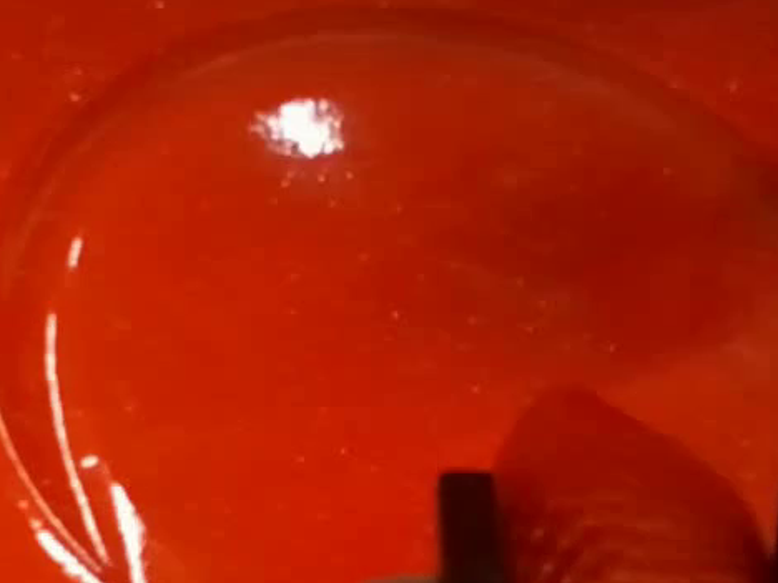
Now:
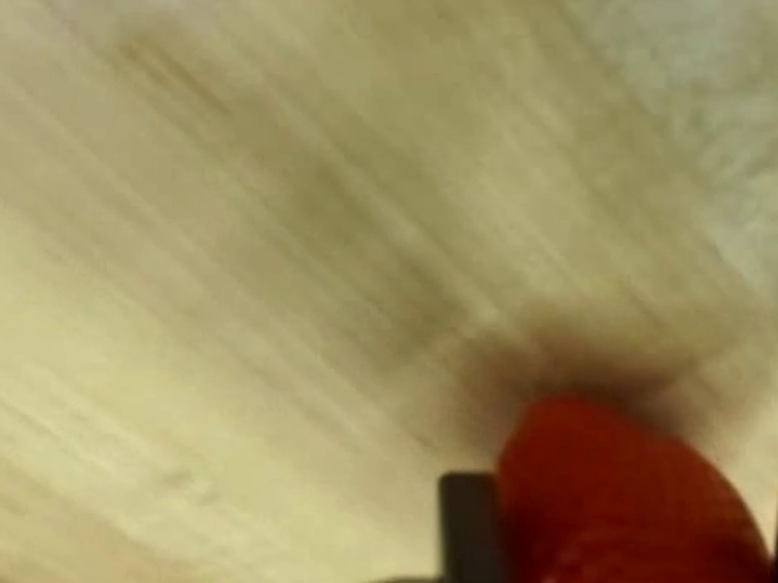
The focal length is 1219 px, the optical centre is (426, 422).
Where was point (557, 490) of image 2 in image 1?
moved
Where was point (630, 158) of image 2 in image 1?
out of view
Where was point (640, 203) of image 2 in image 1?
out of view
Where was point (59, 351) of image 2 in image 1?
out of view
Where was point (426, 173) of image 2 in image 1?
out of view
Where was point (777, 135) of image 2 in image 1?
out of view
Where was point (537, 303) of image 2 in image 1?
out of view
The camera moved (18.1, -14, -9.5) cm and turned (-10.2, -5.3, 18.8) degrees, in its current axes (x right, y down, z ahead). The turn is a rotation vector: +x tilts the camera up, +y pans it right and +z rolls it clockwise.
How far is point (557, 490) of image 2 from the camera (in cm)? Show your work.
Match in image 1: it moved, so can't triangulate
Estimated depth ≈ 16.2 cm
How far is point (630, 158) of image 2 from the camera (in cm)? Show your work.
Match in image 1: out of view, so can't triangulate
Estimated depth ≈ 14.5 cm
